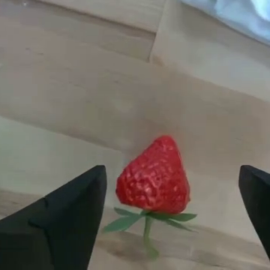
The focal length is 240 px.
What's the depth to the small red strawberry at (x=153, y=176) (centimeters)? Its depth is about 9.6 cm.
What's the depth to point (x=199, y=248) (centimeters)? Its depth is about 13.4 cm.
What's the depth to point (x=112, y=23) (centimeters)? Its depth is about 10.7 cm.
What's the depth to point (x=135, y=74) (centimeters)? Its depth is about 11.2 cm.
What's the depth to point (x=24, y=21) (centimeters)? Its depth is about 11.0 cm.
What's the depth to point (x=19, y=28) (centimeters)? Its depth is about 11.1 cm.
